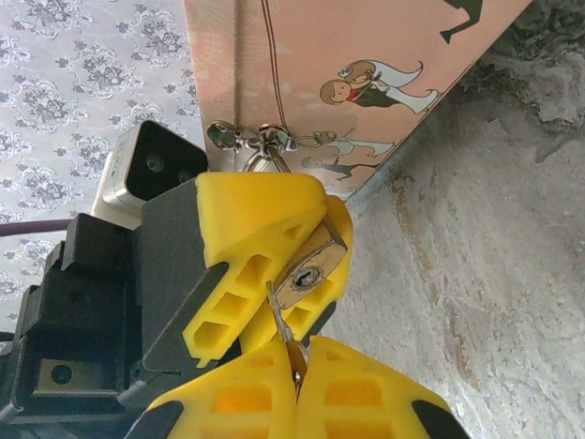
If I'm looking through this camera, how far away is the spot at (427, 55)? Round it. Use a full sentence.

The distance between the lens and the spot at (427, 55) is 0.11 m.

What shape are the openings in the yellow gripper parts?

Mostly four-sided, with rounded corners

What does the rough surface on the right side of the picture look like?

Grey, like stone or concrete

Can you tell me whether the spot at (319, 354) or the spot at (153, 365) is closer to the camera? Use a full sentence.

Between the spot at (153, 365) and the spot at (319, 354), the nearer to the camera turns out to be the spot at (319, 354).

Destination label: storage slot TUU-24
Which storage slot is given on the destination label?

TUU-24

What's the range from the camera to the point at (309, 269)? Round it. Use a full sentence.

The distance from the camera to the point at (309, 269) comes out to 0.11 m.

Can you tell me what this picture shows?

Yellow gripper fingers hold a thin metal piece near a pink box with cartoon figures and a metal clasp, with another black and yellow device beside it.

